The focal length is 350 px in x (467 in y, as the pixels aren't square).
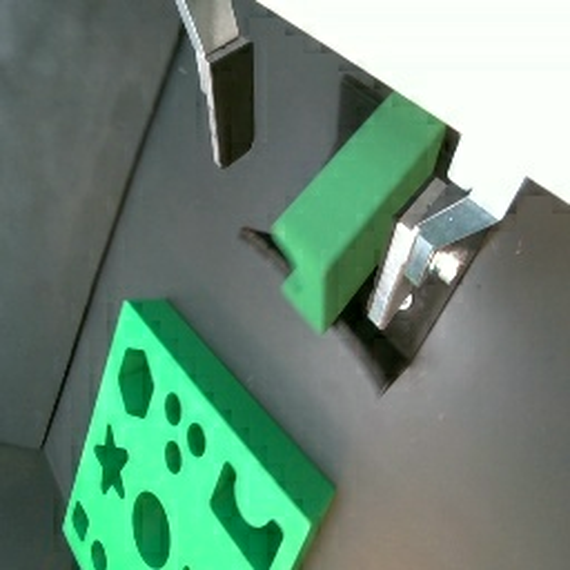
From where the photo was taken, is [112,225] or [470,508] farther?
[112,225]

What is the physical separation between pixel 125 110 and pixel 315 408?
307 millimetres

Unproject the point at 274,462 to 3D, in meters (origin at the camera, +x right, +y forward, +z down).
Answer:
(-0.003, 0.269, 0.101)

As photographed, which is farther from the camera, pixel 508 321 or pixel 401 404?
pixel 401 404

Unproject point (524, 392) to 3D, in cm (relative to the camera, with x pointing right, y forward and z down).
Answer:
(15.5, 21.7, 5.0)

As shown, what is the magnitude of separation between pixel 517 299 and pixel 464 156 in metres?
0.164

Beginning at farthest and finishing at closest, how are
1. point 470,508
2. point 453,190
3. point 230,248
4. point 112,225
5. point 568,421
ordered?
point 112,225 > point 230,248 > point 470,508 > point 568,421 > point 453,190

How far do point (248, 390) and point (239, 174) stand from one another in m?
0.153

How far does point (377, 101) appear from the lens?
229 millimetres

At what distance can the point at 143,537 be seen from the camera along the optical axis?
337 mm

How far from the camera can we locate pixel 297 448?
29.5 centimetres

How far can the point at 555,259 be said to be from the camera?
0.688 feet

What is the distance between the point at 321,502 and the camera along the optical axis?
0.261 metres

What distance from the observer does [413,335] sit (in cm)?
24.4

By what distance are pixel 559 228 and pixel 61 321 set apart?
0.512 metres

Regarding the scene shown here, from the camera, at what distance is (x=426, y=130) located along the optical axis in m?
0.190

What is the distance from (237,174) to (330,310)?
176 mm

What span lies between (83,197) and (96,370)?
16.5 centimetres

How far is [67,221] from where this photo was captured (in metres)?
0.405

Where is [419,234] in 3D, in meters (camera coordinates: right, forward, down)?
(0.042, 0.104, -0.012)

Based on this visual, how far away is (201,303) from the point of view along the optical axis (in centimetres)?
35.4

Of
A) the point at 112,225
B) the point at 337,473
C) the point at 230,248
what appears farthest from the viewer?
the point at 112,225
